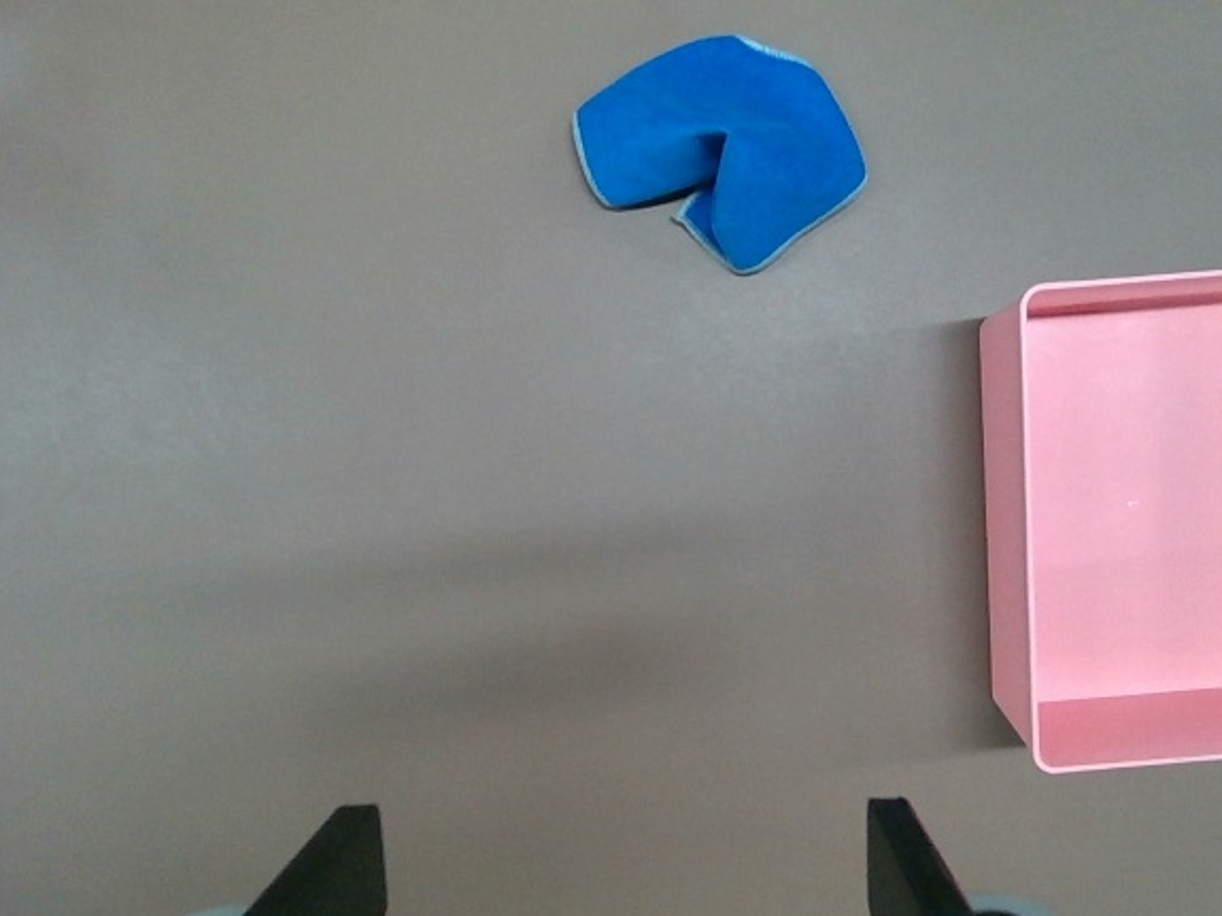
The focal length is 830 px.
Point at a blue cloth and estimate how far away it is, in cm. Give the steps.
Pixel: (727, 117)
Edges: (652, 57), (787, 246)
Apparent span = √((787 - 652)² + (246 - 57)²) = 232 px
Real span ≈ 15.9 cm
Distance from the camera = focal length · real span / apparent span = 830 · 15.9 / 232 = 56.9 cm
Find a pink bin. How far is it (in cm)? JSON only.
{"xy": [1172, 415], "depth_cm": 61.8}
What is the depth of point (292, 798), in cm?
66.3
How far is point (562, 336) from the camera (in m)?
0.614
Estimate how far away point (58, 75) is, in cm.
59.3
